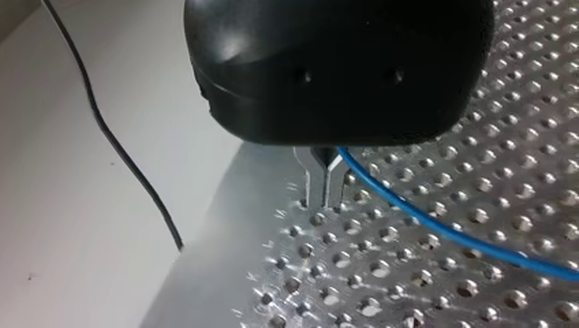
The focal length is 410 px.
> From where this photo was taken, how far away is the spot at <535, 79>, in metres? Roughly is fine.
The camera is 0.26 m from the spot at <535, 79>.
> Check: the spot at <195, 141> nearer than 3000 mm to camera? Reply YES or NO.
YES
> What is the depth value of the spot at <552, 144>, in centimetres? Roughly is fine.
It's roughly 23 cm from the lens.
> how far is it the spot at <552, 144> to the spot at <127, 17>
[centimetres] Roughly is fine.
About 207 cm, straight-line.
